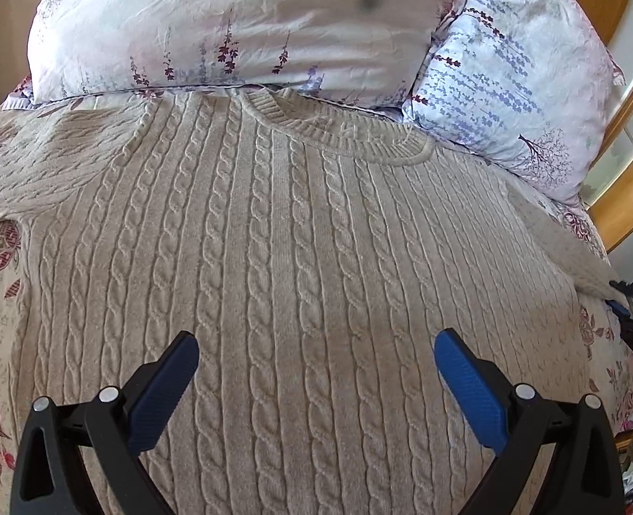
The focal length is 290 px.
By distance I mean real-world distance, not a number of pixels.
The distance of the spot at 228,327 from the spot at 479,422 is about 12.0 cm.
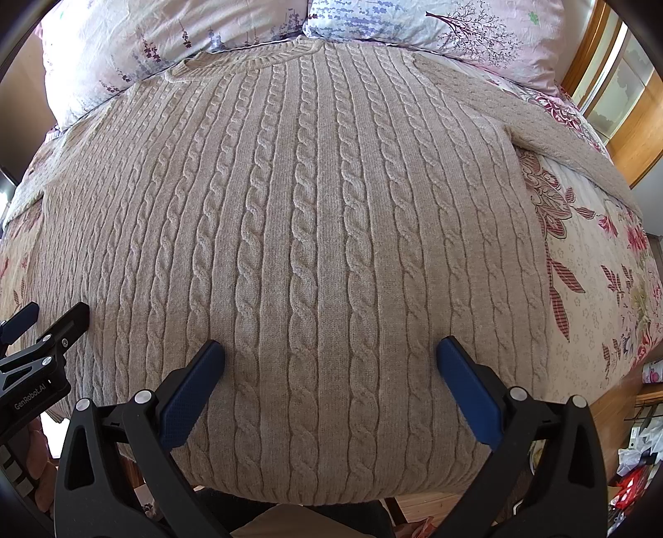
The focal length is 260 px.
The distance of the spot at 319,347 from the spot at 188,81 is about 31.3 cm.
